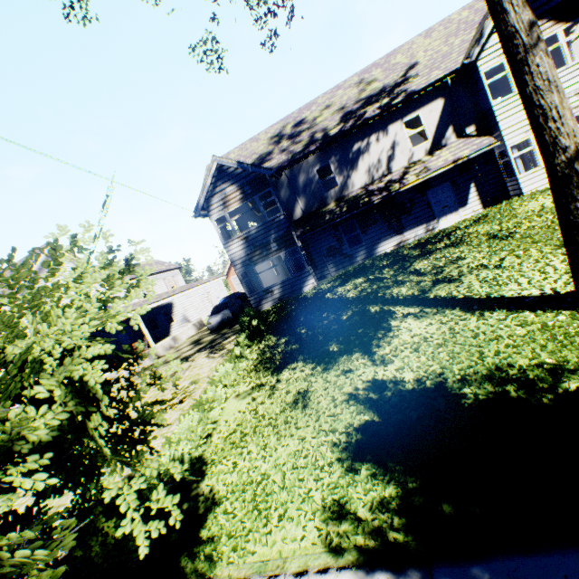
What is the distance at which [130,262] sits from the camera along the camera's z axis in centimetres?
226

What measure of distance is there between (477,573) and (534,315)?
502 centimetres

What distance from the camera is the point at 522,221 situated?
11.1 metres

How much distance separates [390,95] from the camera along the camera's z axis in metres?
15.5

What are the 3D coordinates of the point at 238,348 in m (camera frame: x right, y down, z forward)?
(-1.98, 2.30, 11.23)

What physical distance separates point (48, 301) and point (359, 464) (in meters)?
4.76

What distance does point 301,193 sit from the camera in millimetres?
16922

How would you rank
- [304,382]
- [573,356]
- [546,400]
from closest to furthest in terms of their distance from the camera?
[546,400], [573,356], [304,382]

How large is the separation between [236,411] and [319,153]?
556 inches

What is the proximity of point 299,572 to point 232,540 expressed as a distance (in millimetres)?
1368

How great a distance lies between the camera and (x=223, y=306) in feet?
71.1

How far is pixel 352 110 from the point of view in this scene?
16516 mm

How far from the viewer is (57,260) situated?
1896 millimetres

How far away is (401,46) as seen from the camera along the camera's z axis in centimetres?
1855

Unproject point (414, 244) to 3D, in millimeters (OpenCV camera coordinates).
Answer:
(6377, -2279, 14734)

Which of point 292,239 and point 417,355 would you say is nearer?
point 417,355

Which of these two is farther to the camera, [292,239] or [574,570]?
[292,239]

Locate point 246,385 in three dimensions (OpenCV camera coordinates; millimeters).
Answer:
(-1315, 2949, 8859)

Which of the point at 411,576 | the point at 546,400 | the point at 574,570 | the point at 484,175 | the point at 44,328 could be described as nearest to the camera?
the point at 44,328

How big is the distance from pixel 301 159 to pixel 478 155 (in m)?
8.61

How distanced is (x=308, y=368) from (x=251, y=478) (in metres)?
3.18

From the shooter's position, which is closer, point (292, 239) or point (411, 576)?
point (411, 576)

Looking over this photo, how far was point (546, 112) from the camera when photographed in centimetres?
494
